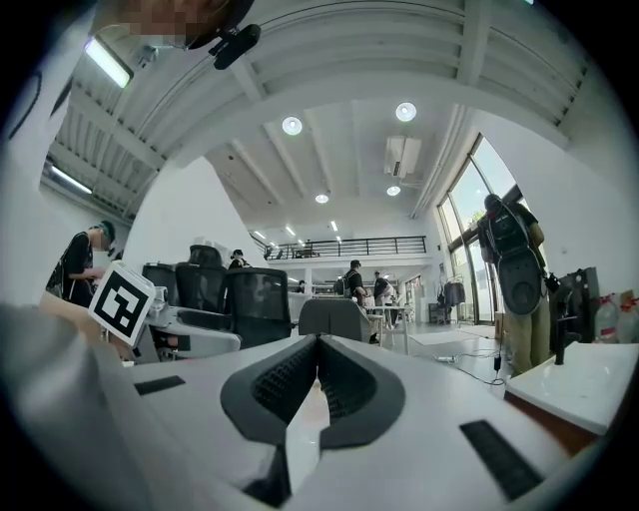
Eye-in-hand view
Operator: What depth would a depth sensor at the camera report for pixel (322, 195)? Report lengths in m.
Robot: 5.72 m.
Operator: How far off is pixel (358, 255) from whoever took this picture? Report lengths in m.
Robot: Looks like 6.20 m.
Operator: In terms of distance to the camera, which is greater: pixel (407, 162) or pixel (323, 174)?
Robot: I'd go with pixel (323, 174).
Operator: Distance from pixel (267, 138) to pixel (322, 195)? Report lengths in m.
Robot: Looks like 2.95 m.
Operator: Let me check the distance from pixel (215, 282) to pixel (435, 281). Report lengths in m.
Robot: Estimated: 6.82 m.
